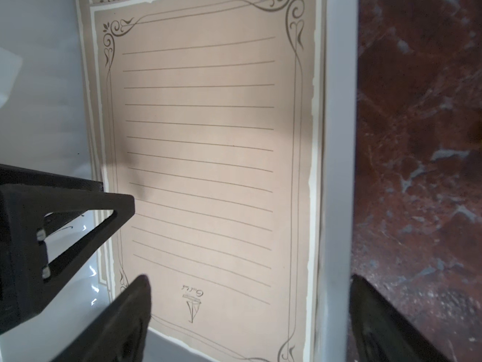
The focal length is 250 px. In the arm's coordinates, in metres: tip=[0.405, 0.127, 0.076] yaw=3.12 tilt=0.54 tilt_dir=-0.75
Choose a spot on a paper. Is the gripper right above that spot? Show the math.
Paper: at (205, 70)
Going straight down, the gripper lands at: (290, 222)
Gap right in the image ≈ -0.057 m
Gap up in the image ≈ 0.087 m
Image right, in the arm's axes = (cos(yaw), sin(yaw)) = (cos(3.12), sin(3.12)) = (-1.000, 0.022)
Image up, in the arm's axes = (-sin(yaw), cos(yaw)) = (-0.022, -1.000)
Move = gap right × image right + gap up × image up = -0.057 × (-1.000, 0.022) + 0.087 × (-0.022, -1.000) = (0.055, -0.088) m
New position = tip + move = (0.405, 0.127) + (0.055, -0.088) = (0.460, 0.039) m
Length of the move = √(0.055² + (-0.088)²) = 0.104 m
Lined up (within 0.02 m)? 0.104 ≥ 0.02, so no
